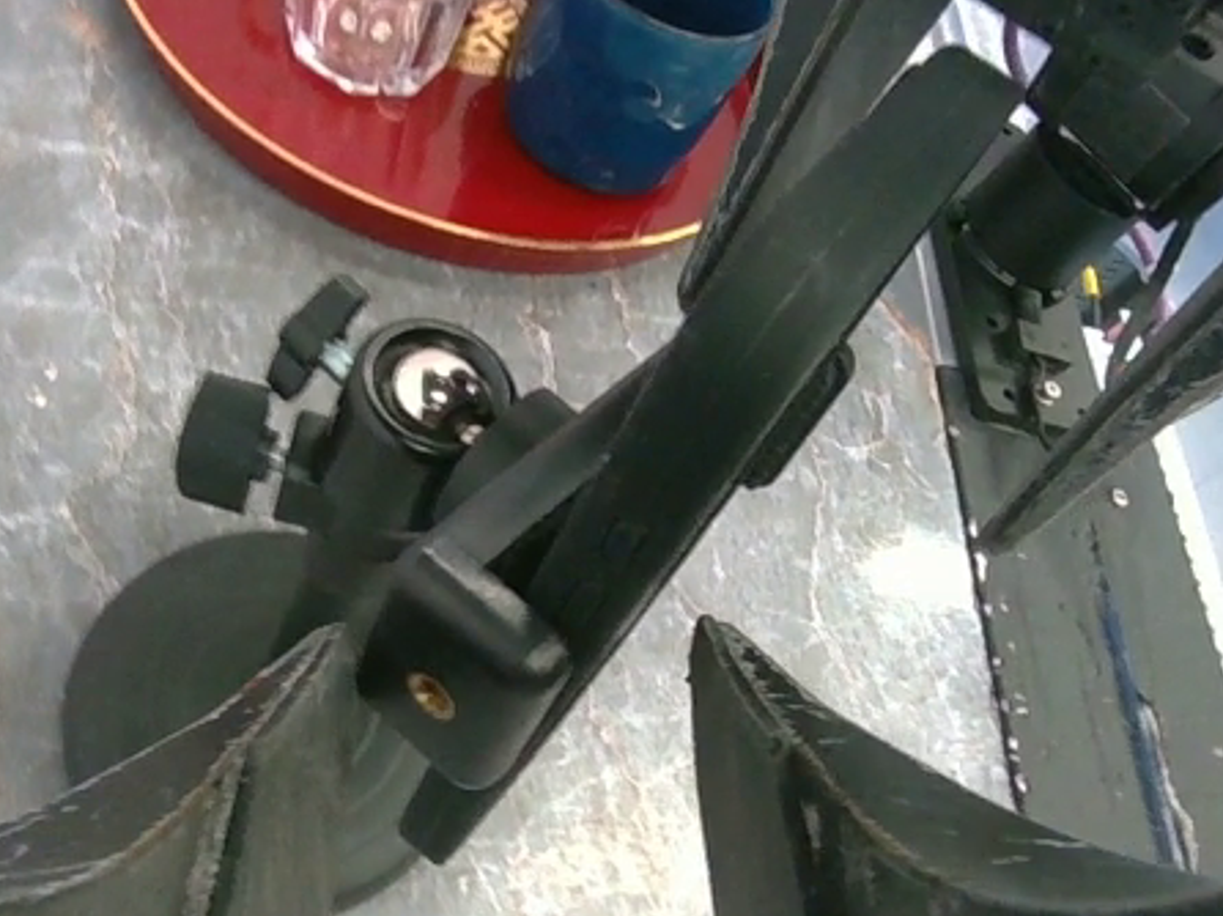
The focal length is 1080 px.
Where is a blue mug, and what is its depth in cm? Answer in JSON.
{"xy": [645, 26], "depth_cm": 37.1}
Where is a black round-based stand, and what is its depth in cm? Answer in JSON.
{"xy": [176, 643], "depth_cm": 29.5}
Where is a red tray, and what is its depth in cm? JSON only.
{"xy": [426, 171], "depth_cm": 42.3}
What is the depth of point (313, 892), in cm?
11.4
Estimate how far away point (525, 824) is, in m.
0.32
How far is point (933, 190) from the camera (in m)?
0.11
